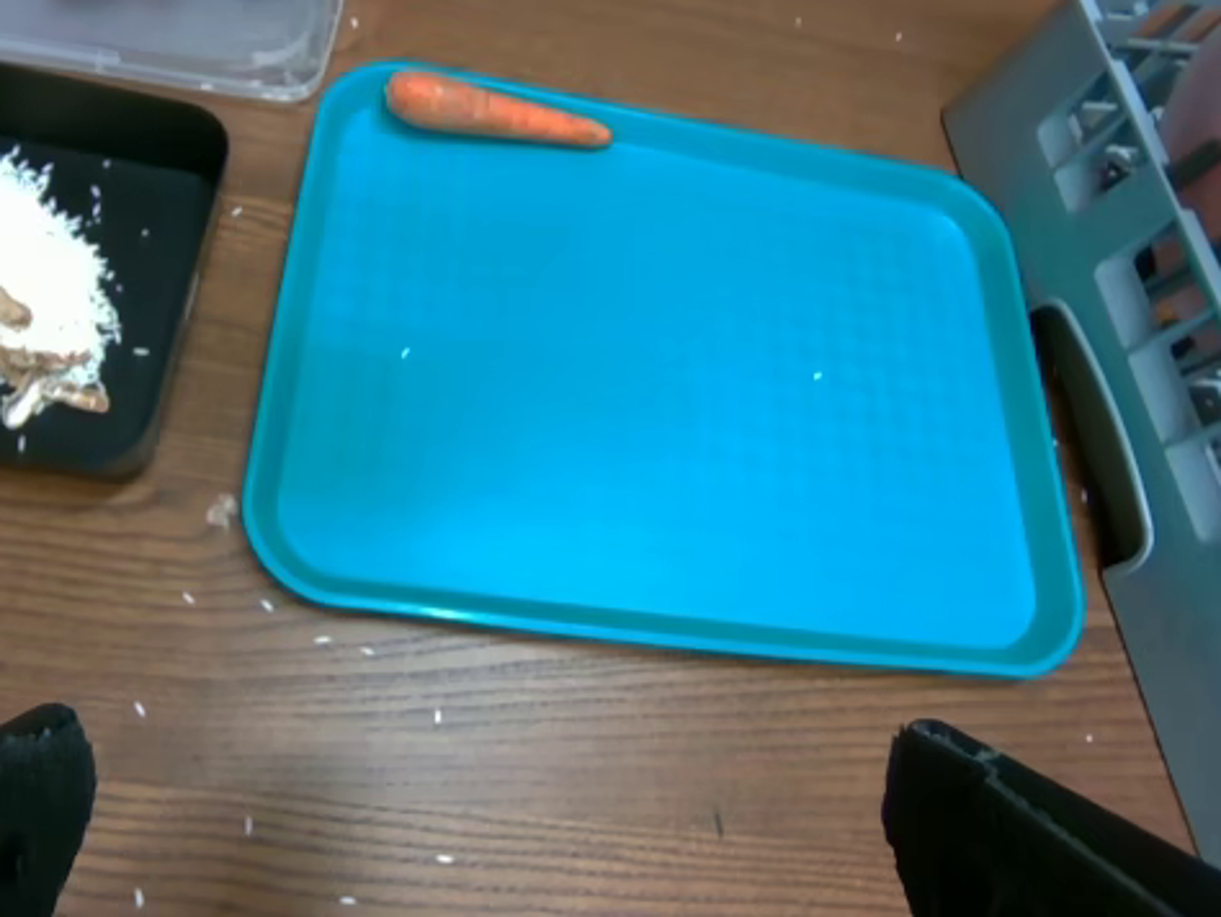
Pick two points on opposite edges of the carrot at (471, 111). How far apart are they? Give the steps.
Physical size ≈ 12.4 cm
Opposite edges: (388, 91), (605, 145)
Apparent size = √((605 − 388)² + (145 − 91)²) = 224 px
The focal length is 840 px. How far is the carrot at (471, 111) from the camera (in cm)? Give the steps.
Depth = focal length × physical size ÷ apparent size = 840 × 12.4 ÷ 224 = 46.5 cm
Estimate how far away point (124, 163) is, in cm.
41.9
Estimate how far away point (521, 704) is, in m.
0.363
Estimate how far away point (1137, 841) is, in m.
0.066
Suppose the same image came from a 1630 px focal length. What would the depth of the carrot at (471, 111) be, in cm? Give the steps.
Depth = focal length × physical size ÷ apparent size = 1630 × 12.4 ÷ 224 = 90.2 cm
